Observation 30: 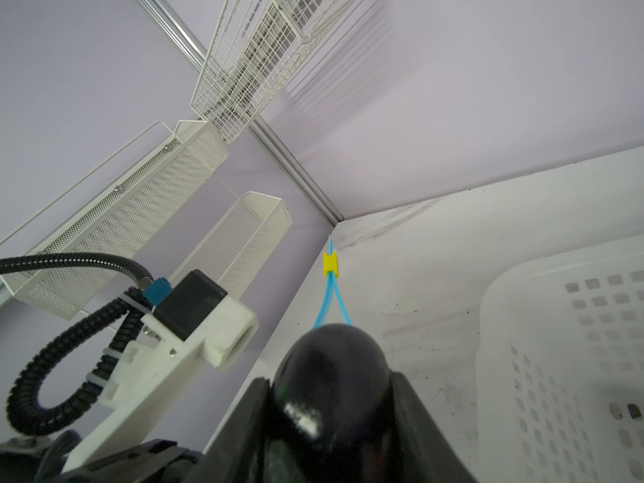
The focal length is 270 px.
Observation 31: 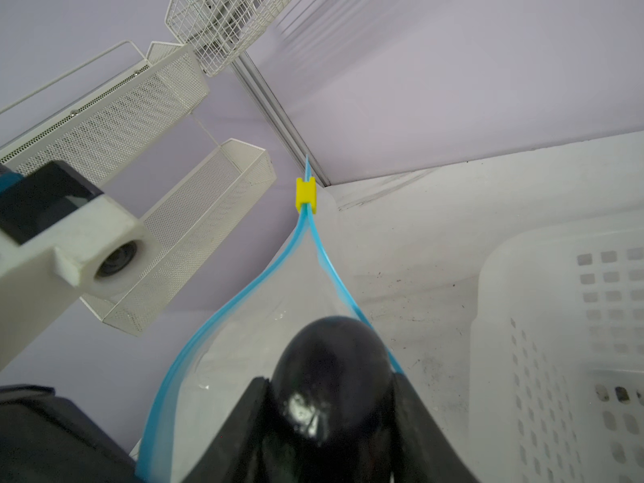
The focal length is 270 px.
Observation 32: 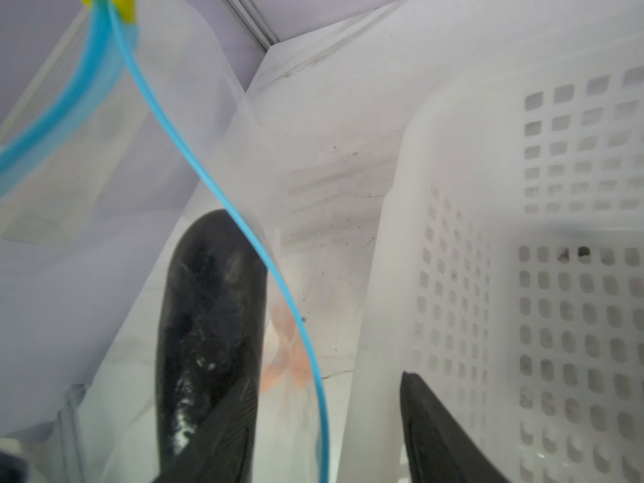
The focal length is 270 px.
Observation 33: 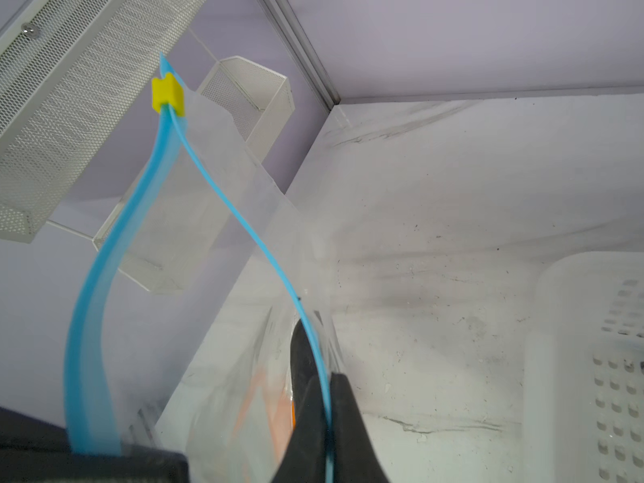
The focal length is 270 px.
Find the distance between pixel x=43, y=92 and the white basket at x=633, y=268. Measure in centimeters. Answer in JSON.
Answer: {"result_cm": 46}
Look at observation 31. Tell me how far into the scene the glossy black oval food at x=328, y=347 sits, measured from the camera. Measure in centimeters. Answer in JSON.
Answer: {"result_cm": 8}
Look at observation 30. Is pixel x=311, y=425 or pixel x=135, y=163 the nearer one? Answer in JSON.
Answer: {"result": "pixel x=311, y=425"}
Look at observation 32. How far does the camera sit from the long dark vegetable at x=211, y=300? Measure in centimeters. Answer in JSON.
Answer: {"result_cm": 11}
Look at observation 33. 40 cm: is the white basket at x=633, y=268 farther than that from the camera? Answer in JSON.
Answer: {"result": false}
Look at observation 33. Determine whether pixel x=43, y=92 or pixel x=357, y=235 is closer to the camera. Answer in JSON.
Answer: {"result": "pixel x=43, y=92"}
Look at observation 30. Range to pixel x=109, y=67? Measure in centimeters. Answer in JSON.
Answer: {"result_cm": 50}
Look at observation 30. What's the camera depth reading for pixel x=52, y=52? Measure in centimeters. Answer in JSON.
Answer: {"result_cm": 46}
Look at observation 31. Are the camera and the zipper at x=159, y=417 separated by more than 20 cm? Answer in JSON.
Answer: {"result": false}
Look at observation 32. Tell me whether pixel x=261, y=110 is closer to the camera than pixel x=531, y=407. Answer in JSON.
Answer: {"result": false}
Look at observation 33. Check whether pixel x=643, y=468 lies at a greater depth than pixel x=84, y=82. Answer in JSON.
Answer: {"result": false}
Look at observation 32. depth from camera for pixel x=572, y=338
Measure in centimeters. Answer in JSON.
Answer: {"result_cm": 15}
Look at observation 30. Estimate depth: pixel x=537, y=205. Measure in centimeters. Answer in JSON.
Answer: {"result_cm": 35}
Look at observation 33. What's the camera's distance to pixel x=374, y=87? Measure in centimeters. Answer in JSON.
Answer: {"result_cm": 56}
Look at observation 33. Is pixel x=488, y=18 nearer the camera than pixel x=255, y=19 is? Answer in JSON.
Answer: {"result": true}
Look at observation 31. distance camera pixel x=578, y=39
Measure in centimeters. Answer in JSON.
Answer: {"result_cm": 29}
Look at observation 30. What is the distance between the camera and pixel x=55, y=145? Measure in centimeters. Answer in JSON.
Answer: {"result_cm": 44}
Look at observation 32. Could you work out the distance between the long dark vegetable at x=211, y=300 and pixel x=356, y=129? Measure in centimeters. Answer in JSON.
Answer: {"result_cm": 26}
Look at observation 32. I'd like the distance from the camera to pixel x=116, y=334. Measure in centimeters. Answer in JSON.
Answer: {"result_cm": 47}
